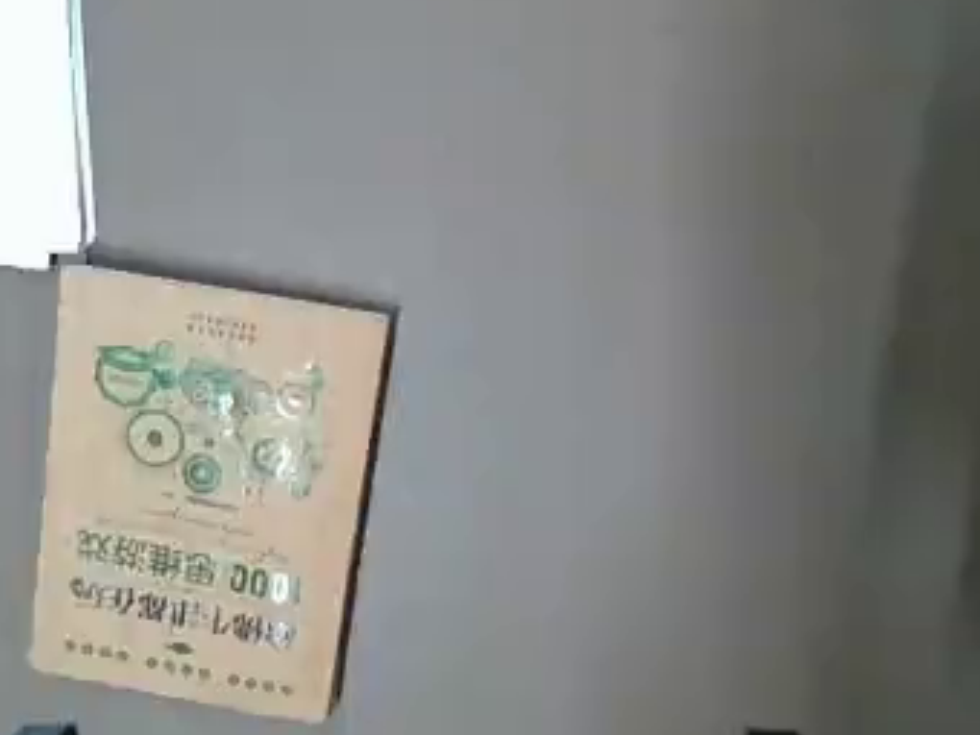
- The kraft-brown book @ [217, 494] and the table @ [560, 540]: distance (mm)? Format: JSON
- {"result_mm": 184}
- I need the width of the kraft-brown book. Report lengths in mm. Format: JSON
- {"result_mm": 173}
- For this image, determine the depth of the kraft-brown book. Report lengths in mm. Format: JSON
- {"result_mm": 593}
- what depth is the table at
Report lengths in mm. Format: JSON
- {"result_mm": 603}
